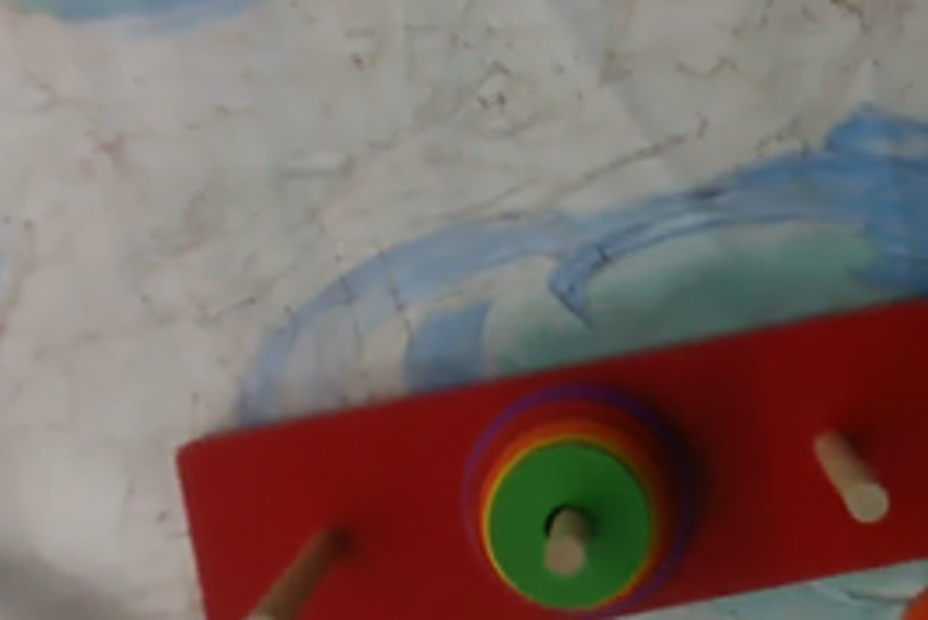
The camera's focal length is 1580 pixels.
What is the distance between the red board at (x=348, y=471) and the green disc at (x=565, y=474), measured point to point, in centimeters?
6.1cm
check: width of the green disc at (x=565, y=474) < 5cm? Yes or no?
yes
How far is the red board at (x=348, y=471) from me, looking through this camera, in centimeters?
36.3cm
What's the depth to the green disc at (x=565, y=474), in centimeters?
32.9cm
